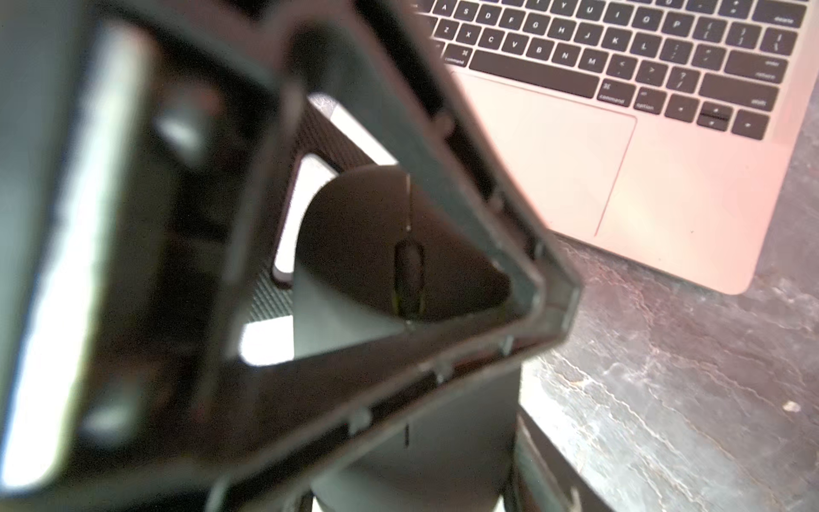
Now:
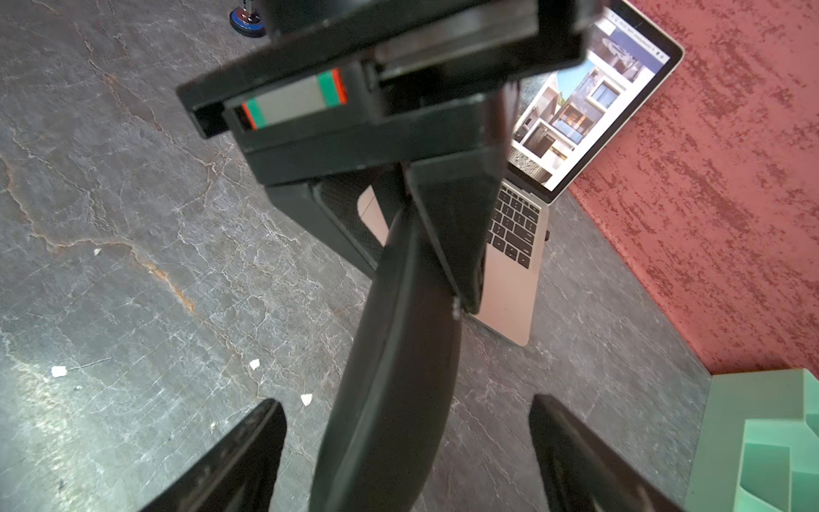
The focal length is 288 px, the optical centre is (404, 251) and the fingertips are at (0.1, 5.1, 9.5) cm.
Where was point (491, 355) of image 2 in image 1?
[658, 310]
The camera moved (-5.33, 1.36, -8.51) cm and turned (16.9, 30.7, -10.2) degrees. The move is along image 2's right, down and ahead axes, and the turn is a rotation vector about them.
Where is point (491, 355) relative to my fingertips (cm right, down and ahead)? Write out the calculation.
Match in image 1: (658, 310)
Lens distortion: small, but non-square pixels can throw off triangulation
Depth by eye ≈ 30.2 cm
Right of the camera ≈ 9.1 cm
Down from the camera ≈ 10.2 cm
Offset = (right, down, depth) - fingertips = (9.1, 10.2, 30.2) - (0.1, 5.1, 9.5) = (9.0, 5.1, 20.7) cm
Between the fingers? no
